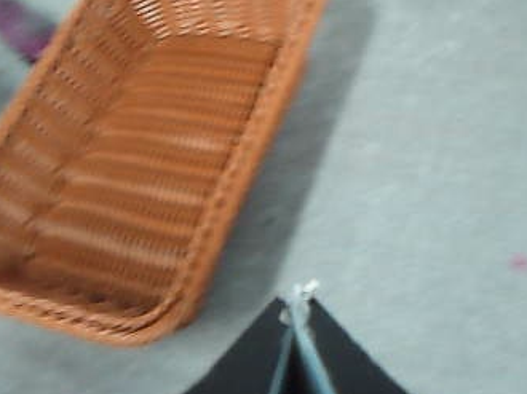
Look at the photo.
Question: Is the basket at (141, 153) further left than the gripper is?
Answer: yes

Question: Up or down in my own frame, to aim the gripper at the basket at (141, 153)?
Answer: down

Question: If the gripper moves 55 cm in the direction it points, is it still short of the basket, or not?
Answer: no

